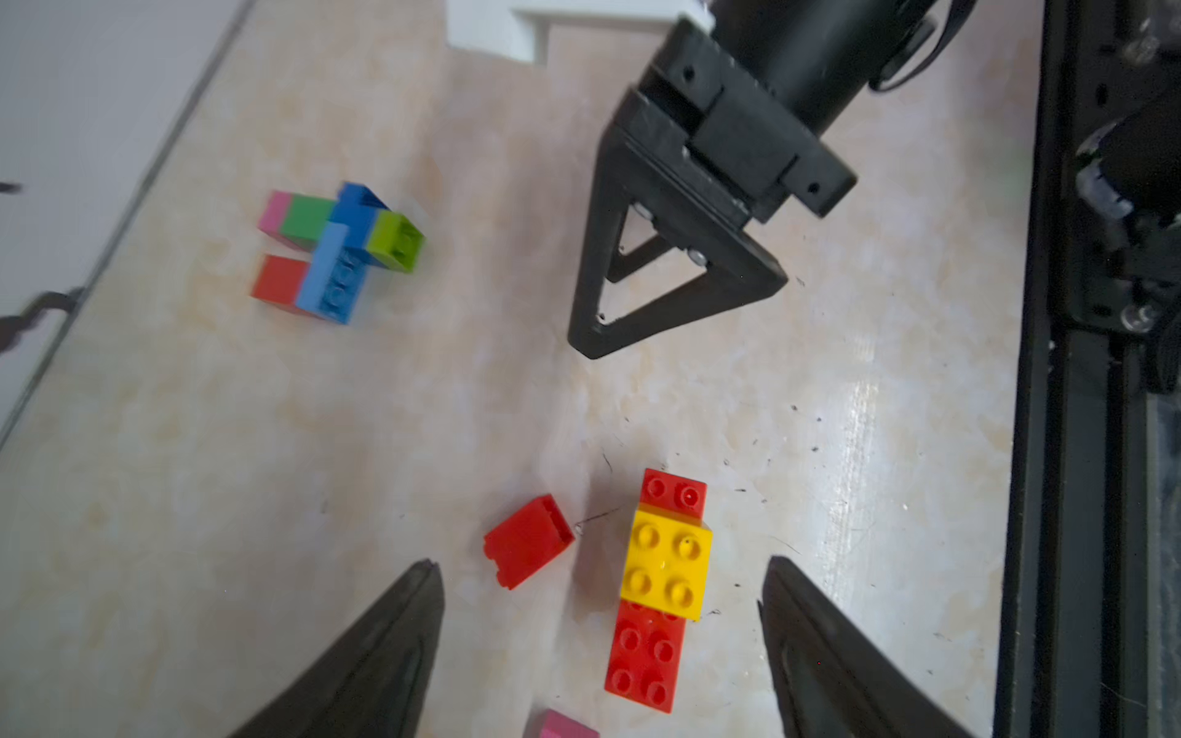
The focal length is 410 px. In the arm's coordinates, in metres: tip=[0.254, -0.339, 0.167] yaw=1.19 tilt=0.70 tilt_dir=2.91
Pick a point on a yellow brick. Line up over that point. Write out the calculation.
Yellow brick: pixel (666, 567)
Spot straight below the gripper: (631, 502)
Gap right in the image: about 0.018 m
Gap up in the image: about -0.013 m
Image right, in the arm's axes = (cos(yaw), sin(yaw)) = (cos(1.19), sin(1.19)) = (0.372, 0.928)
Image up, in the arm's axes = (-sin(yaw), cos(yaw)) = (-0.928, 0.372)
Move = gap right * image right + gap up * image up = 0.018 * (0.372, 0.928) + (-0.013) * (-0.928, 0.372) = (0.019, 0.012) m
Target = tip + move = (0.254, -0.339) + (0.019, 0.012) = (0.273, -0.327) m
Length of the move = sqrt(0.019^2 + 0.012^2) = 0.022 m
Lined up to begin with (within 0.02 m)? 0.022 >= 0.02, so no
